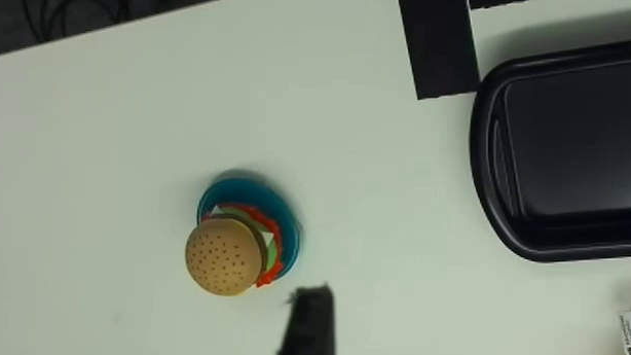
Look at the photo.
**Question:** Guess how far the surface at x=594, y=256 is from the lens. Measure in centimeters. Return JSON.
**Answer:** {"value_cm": 54.0}

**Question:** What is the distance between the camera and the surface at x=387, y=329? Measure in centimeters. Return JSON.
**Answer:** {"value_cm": 66.3}

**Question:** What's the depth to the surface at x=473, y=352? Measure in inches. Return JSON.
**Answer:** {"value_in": 25.0}

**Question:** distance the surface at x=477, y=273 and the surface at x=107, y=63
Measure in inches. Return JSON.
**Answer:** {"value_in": 14.5}

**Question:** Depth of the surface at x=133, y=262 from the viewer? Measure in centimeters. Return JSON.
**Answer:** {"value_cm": 75.5}

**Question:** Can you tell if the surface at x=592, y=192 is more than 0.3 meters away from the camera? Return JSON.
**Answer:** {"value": true}

